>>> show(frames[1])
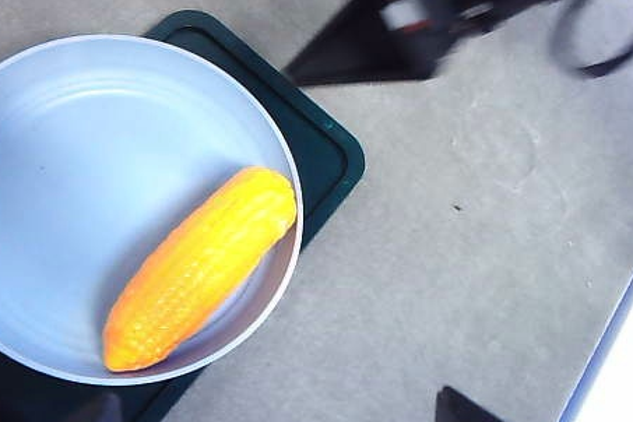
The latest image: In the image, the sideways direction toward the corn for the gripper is left.
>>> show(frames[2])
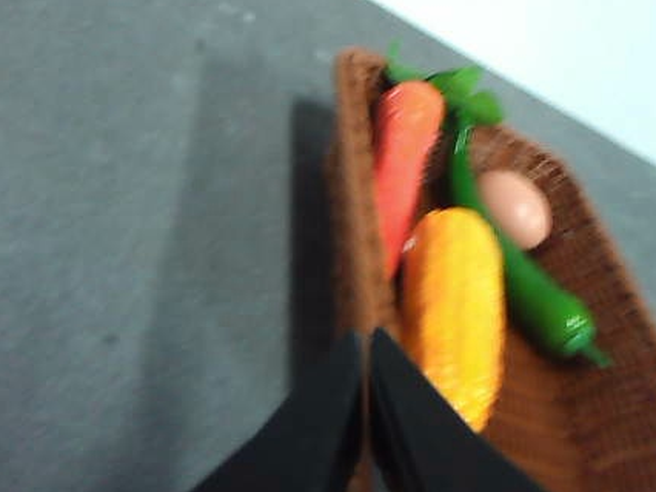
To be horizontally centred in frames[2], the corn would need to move left.
